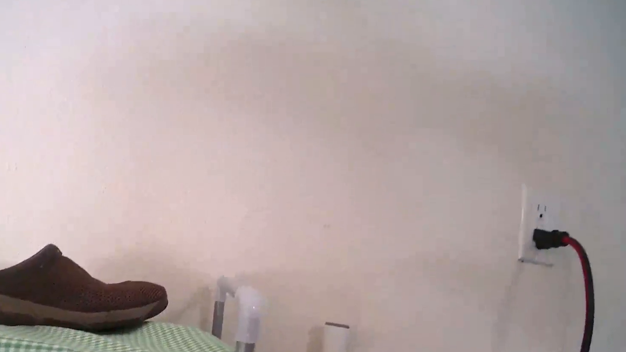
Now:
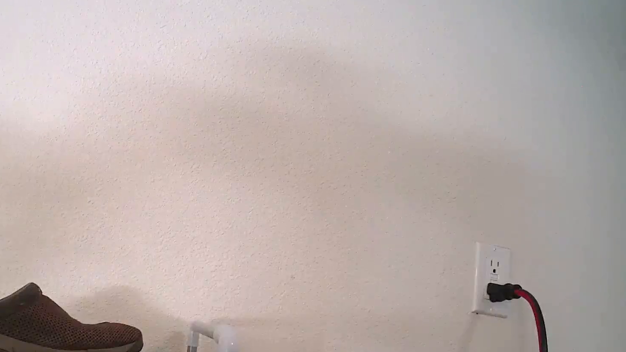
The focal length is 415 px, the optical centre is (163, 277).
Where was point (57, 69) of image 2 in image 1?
[67, 14]
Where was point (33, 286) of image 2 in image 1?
[53, 247]
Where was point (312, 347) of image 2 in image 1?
[348, 299]
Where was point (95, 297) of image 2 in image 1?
[120, 251]
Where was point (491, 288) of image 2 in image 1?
[538, 234]
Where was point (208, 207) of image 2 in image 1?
[234, 154]
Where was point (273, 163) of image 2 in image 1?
[304, 103]
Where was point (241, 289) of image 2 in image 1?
[271, 240]
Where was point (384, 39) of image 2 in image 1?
out of view
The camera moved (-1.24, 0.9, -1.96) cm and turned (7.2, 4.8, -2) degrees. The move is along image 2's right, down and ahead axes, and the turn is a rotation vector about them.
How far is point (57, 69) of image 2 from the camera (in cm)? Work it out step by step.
Same point in image 1: (67, 14)
Lens distortion: too large to triangulate
Estimated depth: about 64.3 cm
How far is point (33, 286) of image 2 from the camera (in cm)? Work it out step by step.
Same point in image 1: (53, 247)
Lens distortion: small
With the camera's turn undone = (53, 247) rotated by (-7.2, -4.8, 2) degrees = (15, 295)
Disparity in x = 15 - 33 = -18 px
Pixels from centre = 15 - 163 = -148 px
Depth = (focal length * move right - pixels from centre * move ahead) / disparity = (415 * (-1.24) - (-148) * (-1.96)) / (-18) = (-514.6 - 290.08) / (-18) = -804.68 / (-18) = 44.7 cm
